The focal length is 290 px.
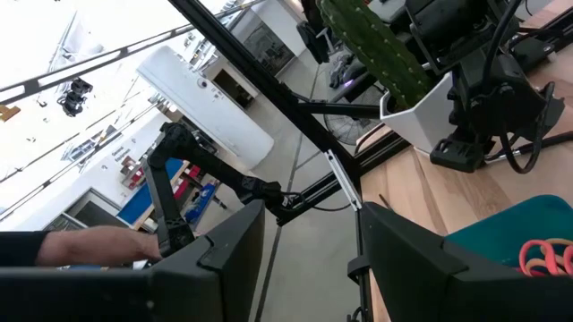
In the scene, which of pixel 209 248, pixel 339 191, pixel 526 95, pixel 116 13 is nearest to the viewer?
pixel 209 248

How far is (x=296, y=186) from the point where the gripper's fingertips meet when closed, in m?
3.112

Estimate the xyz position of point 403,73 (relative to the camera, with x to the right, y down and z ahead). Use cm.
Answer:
(19.2, -14.7, 47.7)

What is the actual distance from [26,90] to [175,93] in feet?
6.508

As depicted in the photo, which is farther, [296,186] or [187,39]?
[187,39]

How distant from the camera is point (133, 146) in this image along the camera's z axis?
480.1cm

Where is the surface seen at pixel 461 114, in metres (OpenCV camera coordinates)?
(0.235, -0.066, 0.388)

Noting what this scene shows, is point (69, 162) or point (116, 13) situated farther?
point (69, 162)

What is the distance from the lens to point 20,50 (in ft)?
9.498

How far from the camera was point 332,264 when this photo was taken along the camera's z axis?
199.2cm

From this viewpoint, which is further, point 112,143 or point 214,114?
point 112,143

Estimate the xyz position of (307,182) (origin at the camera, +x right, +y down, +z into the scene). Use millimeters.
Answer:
(222, 202, 3073)

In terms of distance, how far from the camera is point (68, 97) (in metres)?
3.983

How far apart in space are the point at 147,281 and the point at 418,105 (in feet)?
1.616

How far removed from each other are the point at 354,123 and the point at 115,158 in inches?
160.24

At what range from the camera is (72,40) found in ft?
11.152

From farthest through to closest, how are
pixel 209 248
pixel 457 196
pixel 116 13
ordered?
pixel 116 13
pixel 457 196
pixel 209 248

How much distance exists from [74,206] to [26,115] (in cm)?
147.6

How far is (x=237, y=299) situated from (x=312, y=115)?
23.74 inches

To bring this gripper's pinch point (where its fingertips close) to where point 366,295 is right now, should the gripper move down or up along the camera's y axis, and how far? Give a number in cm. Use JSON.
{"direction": "down", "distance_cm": 19.2}

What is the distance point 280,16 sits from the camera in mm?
5257

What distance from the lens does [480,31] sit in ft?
0.983

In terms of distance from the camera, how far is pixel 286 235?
2766 millimetres

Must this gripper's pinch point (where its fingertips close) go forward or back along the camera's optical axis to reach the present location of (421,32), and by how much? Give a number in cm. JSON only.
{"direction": "forward", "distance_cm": 21.1}

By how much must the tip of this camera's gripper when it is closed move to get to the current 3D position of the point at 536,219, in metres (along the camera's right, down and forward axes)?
(0.255, 0.042, 0.196)

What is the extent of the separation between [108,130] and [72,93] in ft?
2.561

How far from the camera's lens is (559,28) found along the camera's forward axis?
0.520m
